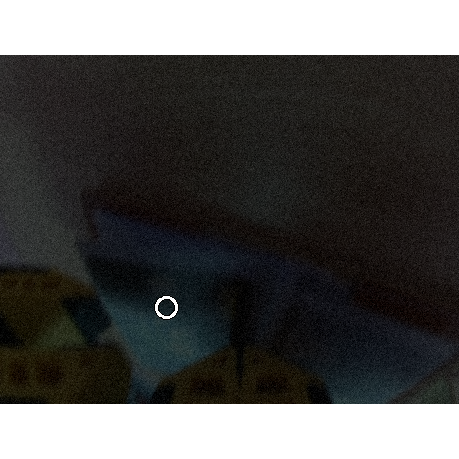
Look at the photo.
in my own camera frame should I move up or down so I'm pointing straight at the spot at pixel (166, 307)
up
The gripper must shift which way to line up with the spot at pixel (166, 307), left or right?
left
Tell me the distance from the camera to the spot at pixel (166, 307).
approx. 76 mm
